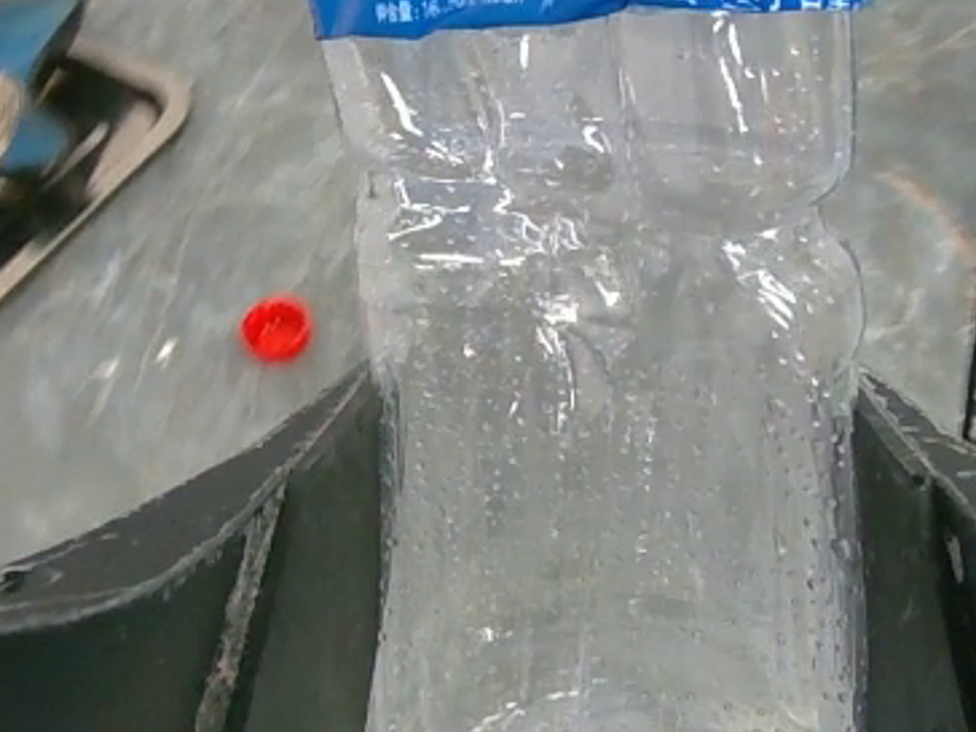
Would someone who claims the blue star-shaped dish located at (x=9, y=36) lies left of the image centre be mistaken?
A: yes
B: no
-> B
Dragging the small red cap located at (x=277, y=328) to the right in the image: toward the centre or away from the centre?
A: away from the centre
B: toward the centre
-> B
